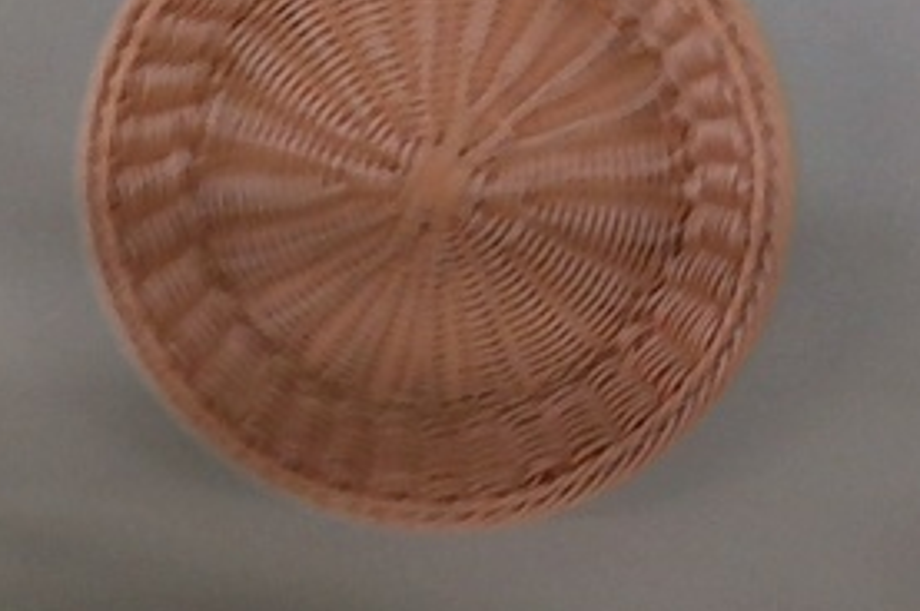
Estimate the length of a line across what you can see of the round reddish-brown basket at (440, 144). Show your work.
Real size ≈ 28.9 cm
Edge pixels: (81, 177), (788, 177)
Size in pixels = 788 - 81 = 707 px
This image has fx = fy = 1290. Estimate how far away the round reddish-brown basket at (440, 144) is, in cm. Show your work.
Depth = focal length * real size / size in pixels = 1290 * 28.9 / 707 = 52.7 cm
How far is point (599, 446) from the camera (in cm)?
56.3
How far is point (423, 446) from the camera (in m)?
0.59
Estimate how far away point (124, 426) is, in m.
0.62
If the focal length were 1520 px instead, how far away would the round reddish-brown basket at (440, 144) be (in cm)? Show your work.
Depth = focal length * real size / size in pixels = 1520 * 28.9 / 707 = 62.1 cm
